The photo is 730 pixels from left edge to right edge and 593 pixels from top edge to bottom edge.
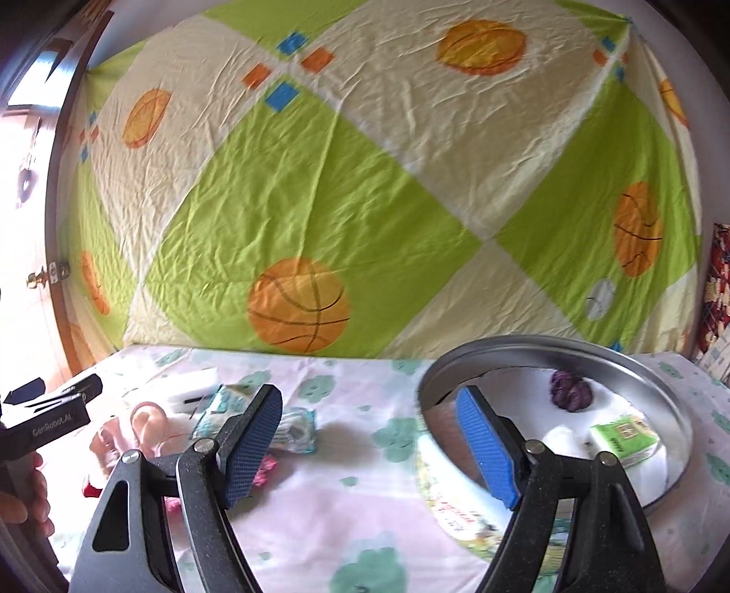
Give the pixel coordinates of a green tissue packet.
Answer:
[625,436]

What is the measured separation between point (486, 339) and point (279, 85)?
0.42 m

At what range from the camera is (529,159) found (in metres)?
0.27

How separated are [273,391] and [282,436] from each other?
13.4 cm

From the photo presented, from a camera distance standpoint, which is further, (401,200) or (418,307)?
(418,307)

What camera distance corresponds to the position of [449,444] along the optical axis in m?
0.17

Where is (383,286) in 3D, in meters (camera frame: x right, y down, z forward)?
(0.019, -0.034, 0.353)

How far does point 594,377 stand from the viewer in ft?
0.85

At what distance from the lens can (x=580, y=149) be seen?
255mm

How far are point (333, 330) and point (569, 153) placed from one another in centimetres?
41.9

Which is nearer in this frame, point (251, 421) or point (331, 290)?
point (251, 421)

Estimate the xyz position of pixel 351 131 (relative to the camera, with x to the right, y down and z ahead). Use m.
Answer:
(-0.021, -0.217, 0.283)

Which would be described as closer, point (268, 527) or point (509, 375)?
point (268, 527)

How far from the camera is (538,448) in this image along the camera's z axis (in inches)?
2.71

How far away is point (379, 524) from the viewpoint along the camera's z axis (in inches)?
6.11

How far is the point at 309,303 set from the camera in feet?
1.20

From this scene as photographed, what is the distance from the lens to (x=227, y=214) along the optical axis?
327 mm

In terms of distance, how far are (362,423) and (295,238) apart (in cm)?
22.9
